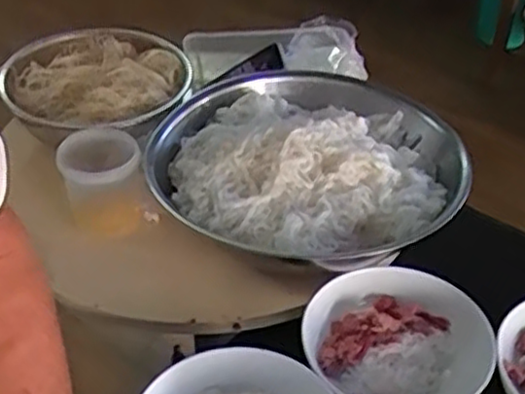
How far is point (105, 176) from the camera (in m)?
0.830
